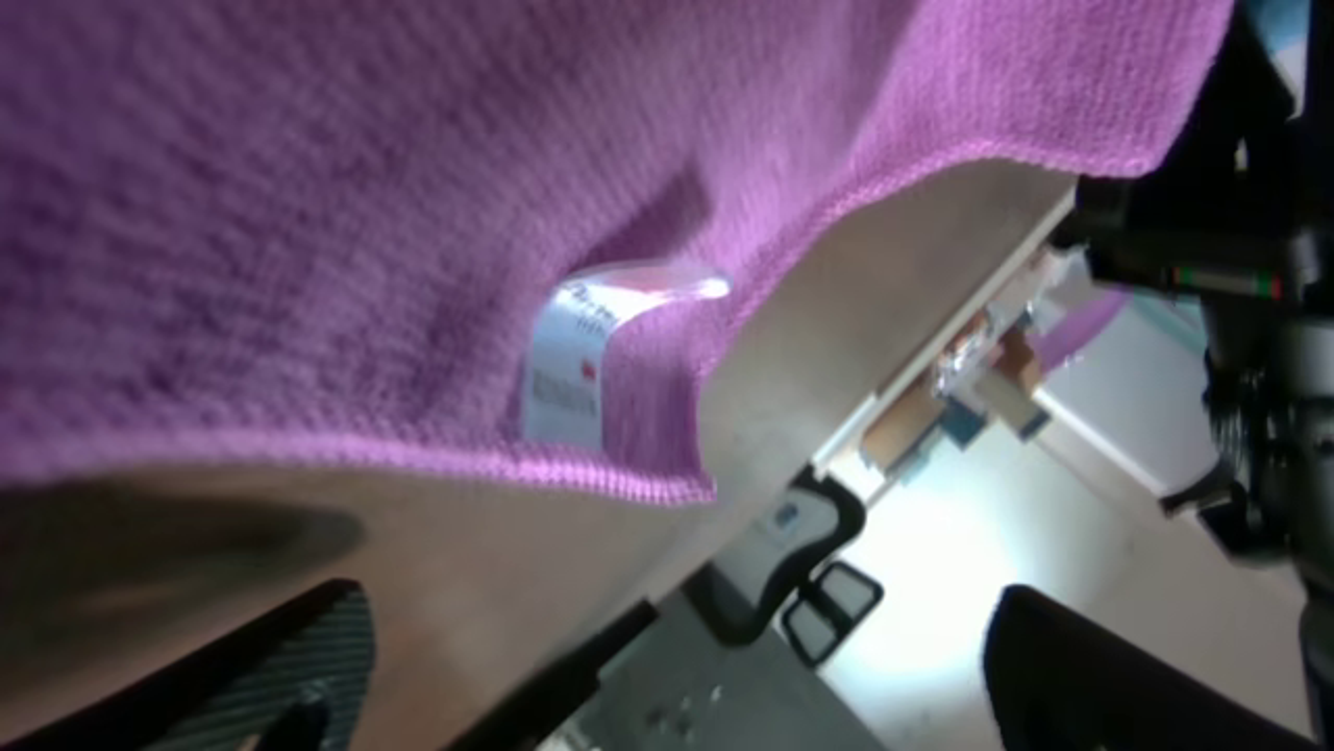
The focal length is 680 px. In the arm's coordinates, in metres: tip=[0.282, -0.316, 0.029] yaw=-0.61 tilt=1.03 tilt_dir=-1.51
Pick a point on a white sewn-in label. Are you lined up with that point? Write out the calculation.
White sewn-in label: pixel (605, 295)
Where the gripper would land if lowered straight down: (492, 436)
Error right in the picture ≈ 0.023 m
Error up in the picture ≈ 0.021 m
Picture right, in the arm's axes = (cos(yaw), sin(yaw)) = (cos(-0.61), sin(-0.61)) = (0.820, -0.573)
Picture up, in the arm's axes = (-sin(yaw), cos(yaw)) = (0.573, 0.820)
Move = error right × picture right + error up × picture up = 0.023 × (0.820, -0.573) + 0.021 × (0.573, 0.820) = (0.031, 0.004) m
New position = tip + move = (0.282, -0.316) + (0.031, 0.004) = (0.313, -0.312) m
Length of the move = √(0.031² + 0.004²) = 0.031 m
Lined up (within 0.02 m)? 0.031 ≥ 0.02, so no
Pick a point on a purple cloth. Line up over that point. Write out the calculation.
Purple cloth: pixel (317, 180)
Where the gripper would land if lowered straight down: (492, 436)
Error right in the picture ≈ 0.002 m
Error up in the picture ≈ 0.061 m
Picture right, in the arm's axes = (cos(yaw), sin(yaw)) = (cos(-0.61), sin(-0.61)) = (0.820, -0.573)
Picture up, in the arm's axes = (-sin(yaw), cos(yaw)) = (0.573, 0.820)
Move = error right × picture right + error up × picture up = 0.002 × (0.820, -0.573) + 0.061 × (0.573, 0.820) = (0.037, 0.049) m
New position = tip + move = (0.282, -0.316) + (0.037, 0.049) = (0.319, -0.267) m
Length of the move = √(0.037² + 0.049²) = 0.061 m
Lined up to begin with (within 0.02 m)? 0.061 ≥ 0.02, so no
